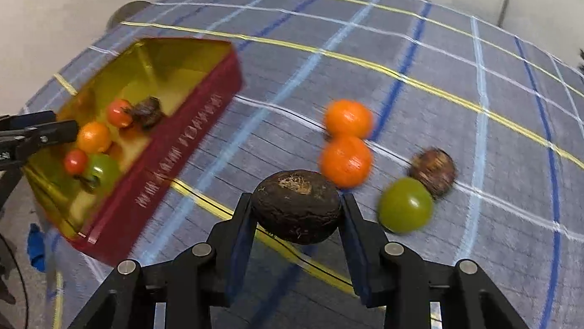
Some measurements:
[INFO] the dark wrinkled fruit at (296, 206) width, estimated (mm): 36
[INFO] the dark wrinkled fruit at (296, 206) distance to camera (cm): 9.8
